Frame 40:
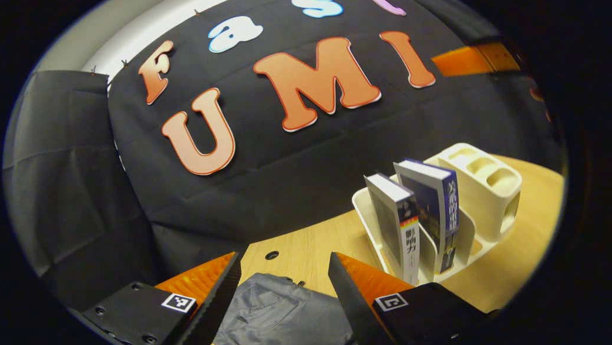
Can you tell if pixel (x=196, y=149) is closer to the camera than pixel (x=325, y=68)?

Nope.

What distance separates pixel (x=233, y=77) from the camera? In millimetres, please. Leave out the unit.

541

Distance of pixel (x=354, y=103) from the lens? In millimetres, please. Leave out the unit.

569

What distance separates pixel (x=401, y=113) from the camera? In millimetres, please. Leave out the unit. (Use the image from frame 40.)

557

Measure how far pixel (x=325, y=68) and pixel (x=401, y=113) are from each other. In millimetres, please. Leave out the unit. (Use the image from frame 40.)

304

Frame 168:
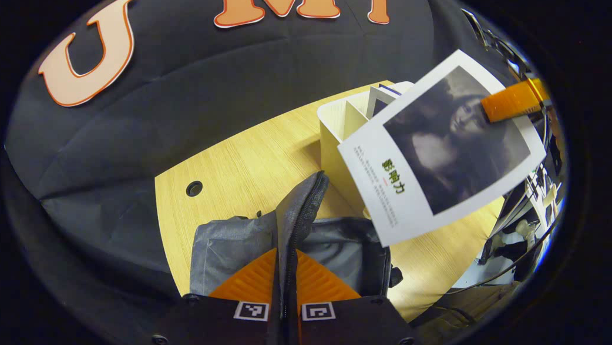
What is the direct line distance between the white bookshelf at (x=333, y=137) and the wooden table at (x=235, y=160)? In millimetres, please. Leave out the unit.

320

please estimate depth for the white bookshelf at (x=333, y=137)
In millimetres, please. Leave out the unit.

331

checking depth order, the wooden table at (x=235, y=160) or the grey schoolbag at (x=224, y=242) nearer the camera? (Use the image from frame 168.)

grey schoolbag

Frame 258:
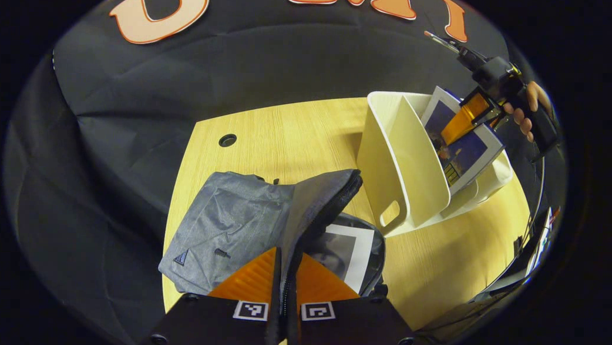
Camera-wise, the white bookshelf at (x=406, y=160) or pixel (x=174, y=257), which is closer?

pixel (x=174, y=257)

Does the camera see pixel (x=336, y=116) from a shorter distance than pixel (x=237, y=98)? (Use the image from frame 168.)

Yep.

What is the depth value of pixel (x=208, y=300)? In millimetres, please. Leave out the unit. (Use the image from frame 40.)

67

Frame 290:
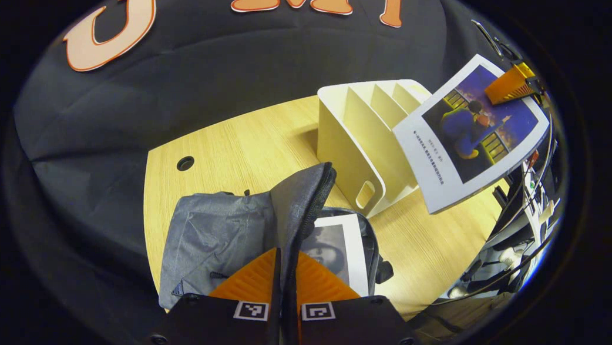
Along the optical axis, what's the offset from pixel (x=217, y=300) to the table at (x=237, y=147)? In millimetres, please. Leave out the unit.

426

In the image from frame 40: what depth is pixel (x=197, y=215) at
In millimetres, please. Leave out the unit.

695

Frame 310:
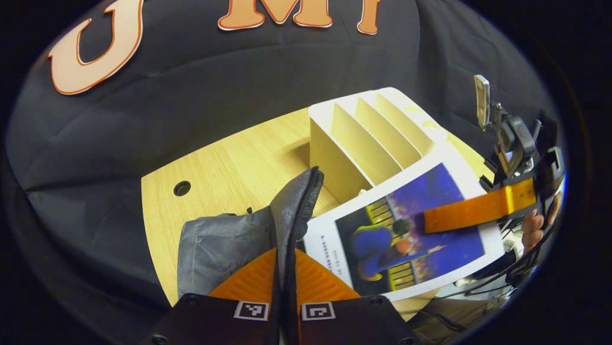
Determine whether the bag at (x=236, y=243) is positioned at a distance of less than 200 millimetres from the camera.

Nope.

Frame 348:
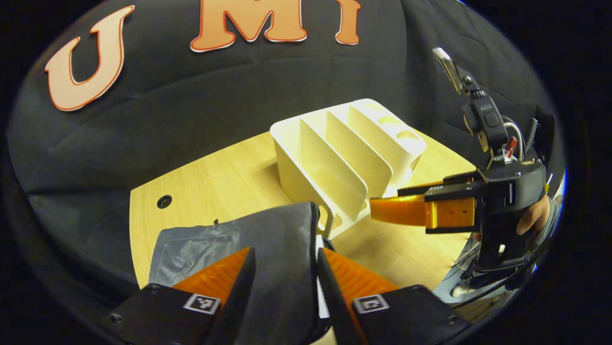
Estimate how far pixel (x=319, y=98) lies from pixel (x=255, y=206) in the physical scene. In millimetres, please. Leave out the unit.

554

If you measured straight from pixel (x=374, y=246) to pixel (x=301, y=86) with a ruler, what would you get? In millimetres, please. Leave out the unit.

613

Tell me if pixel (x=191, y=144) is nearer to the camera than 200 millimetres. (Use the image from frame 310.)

Nope.

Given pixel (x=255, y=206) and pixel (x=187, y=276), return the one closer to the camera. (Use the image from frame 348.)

pixel (x=187, y=276)

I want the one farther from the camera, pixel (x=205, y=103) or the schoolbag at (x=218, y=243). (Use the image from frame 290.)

pixel (x=205, y=103)

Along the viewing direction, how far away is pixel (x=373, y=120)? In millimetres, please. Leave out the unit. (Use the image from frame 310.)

445

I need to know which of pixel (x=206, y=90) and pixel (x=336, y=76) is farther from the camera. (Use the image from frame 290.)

pixel (x=336, y=76)

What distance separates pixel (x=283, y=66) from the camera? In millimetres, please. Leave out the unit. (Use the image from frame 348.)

517

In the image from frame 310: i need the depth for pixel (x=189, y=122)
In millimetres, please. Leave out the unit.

443

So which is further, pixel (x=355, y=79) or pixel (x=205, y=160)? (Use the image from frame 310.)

pixel (x=355, y=79)

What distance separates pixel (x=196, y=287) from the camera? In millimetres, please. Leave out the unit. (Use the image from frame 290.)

222

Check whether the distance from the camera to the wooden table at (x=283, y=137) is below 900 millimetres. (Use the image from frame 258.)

Yep.

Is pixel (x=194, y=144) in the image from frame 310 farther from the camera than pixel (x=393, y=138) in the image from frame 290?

Yep.

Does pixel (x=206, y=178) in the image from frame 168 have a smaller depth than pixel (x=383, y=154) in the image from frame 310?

Nope.

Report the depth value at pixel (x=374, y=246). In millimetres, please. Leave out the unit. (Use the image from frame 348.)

366

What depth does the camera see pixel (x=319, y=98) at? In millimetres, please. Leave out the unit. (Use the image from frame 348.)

724

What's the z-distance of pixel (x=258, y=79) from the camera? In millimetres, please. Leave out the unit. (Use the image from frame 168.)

453

